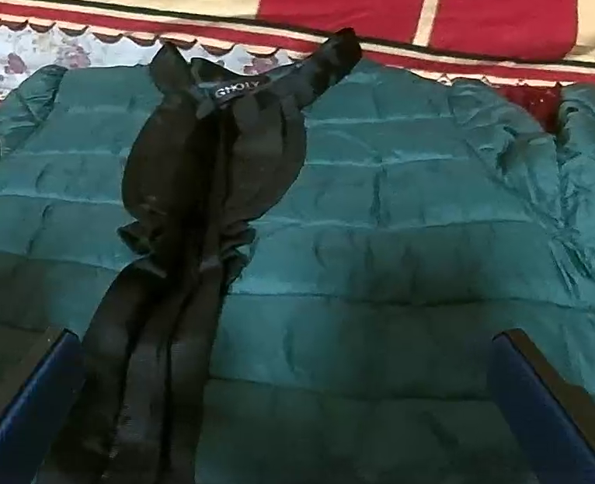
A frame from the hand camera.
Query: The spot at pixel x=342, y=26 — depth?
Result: 37.3 cm
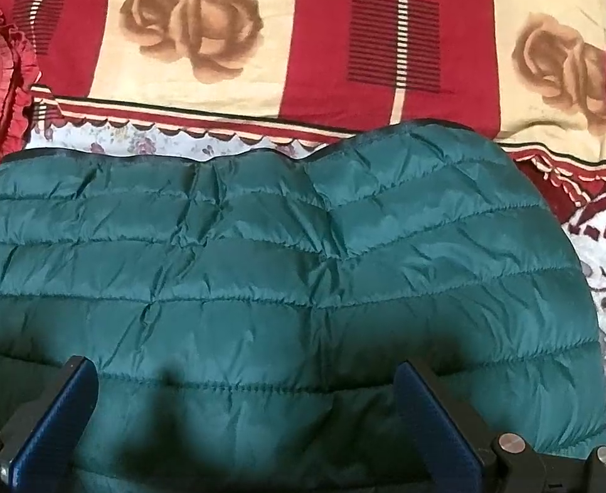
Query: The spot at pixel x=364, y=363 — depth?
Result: 16.1 cm
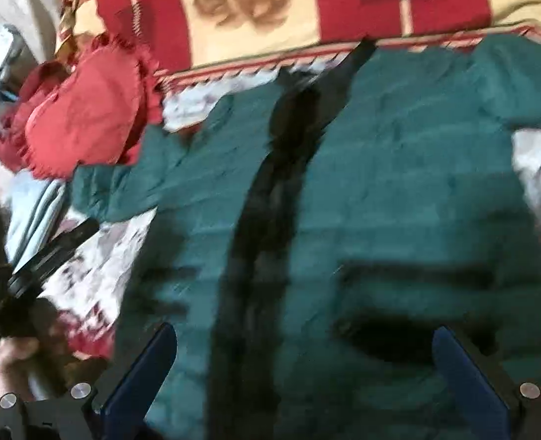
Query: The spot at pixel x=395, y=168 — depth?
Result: 24.2 cm
